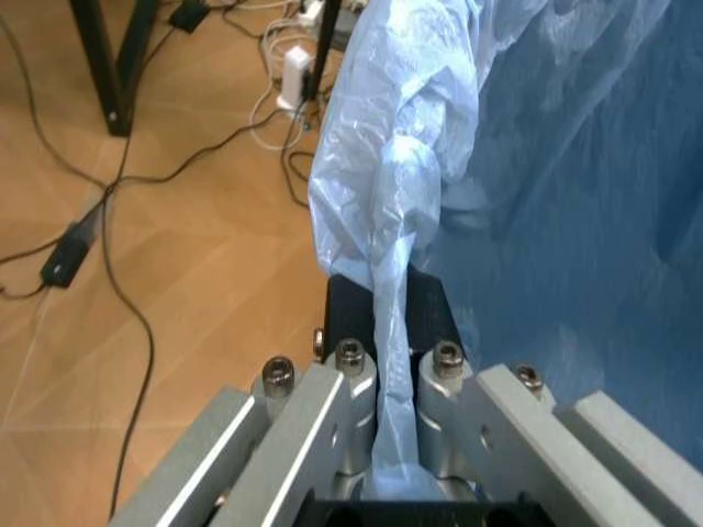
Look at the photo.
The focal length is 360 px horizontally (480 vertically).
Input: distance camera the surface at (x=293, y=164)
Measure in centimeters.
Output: The surface at (x=293, y=164) sits about 116.4 centimeters away.
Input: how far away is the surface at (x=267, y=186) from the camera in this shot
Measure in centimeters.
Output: Close to 109.8 centimeters.
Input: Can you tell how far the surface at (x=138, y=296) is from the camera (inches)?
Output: The depth is 33.8 inches.
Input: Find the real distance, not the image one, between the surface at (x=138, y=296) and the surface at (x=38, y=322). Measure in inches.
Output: approx 7.9 inches
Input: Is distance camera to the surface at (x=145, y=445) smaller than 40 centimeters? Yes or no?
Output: No.
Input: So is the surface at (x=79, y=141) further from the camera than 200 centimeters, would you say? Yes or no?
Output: No.
